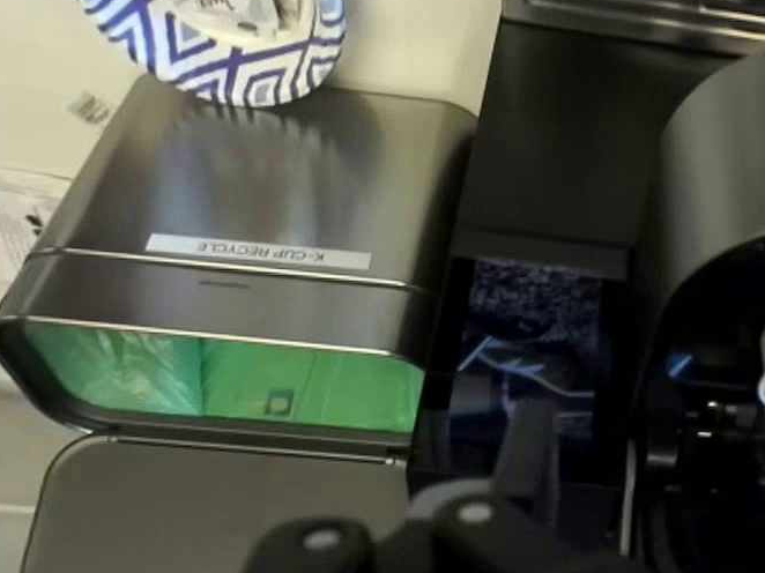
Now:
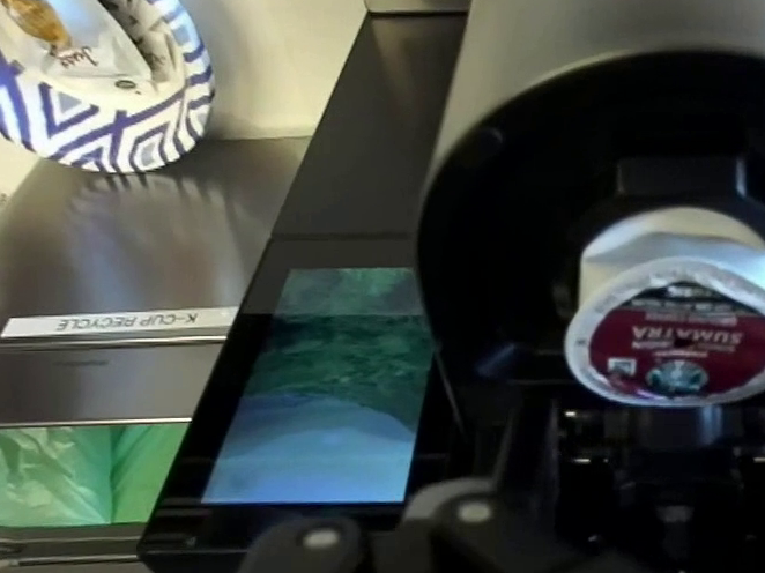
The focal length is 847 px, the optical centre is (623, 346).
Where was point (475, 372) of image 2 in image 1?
[666, 373]
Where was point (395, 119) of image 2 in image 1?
[540, 129]
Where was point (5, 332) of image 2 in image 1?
[149, 245]
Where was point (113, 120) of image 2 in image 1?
[229, 56]
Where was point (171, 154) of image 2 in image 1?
[284, 97]
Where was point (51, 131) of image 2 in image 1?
[173, 58]
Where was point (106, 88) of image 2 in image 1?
[227, 26]
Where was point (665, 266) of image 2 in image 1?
out of view
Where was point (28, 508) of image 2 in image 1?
[129, 394]
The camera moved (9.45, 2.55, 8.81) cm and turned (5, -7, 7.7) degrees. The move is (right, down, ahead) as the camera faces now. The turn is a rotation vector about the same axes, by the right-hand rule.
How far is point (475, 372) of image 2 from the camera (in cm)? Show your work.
Same point in image 1: (666, 373)
Lens distortion: small
With the camera's turn undone = (666, 373) rotated by (-5, 7, -7.7) degrees = (780, 435)
Disparity in x = 780 - 475 = 305 px
Pixels from centre = 780 - 623 = 157 px
Depth = (focal length · move right - pixels from centre · move ahead) / disparity = (847 · 9.45 - 157 · 8.81) / 305 = (8004.15 - 1383.17) / 305 = 6620.98 / 305 = 21.7 cm
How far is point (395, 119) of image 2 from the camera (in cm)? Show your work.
Same point in image 1: (540, 129)
Lens distortion: small
With the camera's turn undone = (540, 129) rotated by (-5, 7, -7.7) degrees = (621, 213)
Disparity in x = 621 - 395 = 226 px
Pixels from centre = 621 - 623 = -2 px
Depth = (focal length · move right - pixels from centre · move ahead) / disparity = (847 · 9.45 - (-2) · 8.81) / 226 = (8004.15 - (-17.62)) / 226 = 8021.77 / 226 = 35.5 cm
